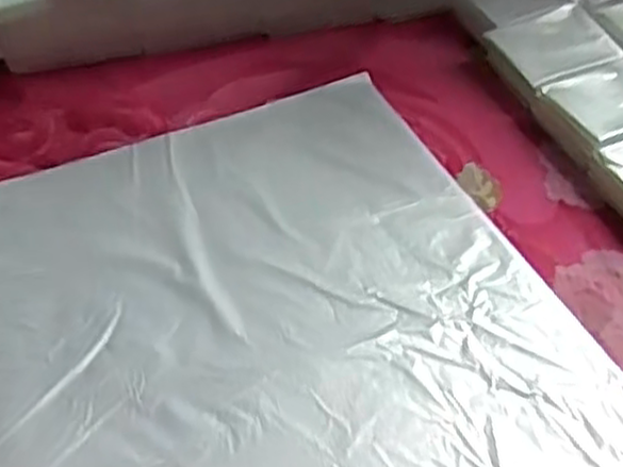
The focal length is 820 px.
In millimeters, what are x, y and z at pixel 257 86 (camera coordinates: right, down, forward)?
(-37, -100, 563)

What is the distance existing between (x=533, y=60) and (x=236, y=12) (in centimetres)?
20.5

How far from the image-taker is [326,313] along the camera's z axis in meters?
0.439

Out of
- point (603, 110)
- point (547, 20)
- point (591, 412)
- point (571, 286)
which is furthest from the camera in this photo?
point (547, 20)

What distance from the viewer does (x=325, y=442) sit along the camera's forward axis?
39.6cm

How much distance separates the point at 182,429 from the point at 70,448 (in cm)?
5.0

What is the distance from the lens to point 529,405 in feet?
1.343

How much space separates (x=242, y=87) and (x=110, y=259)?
0.531 ft

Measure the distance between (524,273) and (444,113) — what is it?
0.443ft

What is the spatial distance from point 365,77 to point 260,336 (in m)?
0.217

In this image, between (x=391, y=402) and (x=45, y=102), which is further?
(x=45, y=102)

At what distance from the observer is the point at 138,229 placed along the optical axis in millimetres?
474

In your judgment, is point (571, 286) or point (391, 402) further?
point (571, 286)

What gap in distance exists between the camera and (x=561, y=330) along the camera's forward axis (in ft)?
1.446

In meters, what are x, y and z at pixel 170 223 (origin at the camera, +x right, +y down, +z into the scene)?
(-0.080, -0.006, 0.475)

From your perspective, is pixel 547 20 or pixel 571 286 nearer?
pixel 571 286

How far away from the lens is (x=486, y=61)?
0.578 metres

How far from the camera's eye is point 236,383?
1.346ft

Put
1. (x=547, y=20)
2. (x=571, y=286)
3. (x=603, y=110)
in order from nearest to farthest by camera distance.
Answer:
(x=571, y=286), (x=603, y=110), (x=547, y=20)

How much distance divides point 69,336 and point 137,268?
0.054m

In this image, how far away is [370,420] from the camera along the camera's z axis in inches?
15.86

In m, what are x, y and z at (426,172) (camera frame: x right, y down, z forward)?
(0.072, -0.038, 0.509)

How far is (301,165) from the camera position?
506 mm
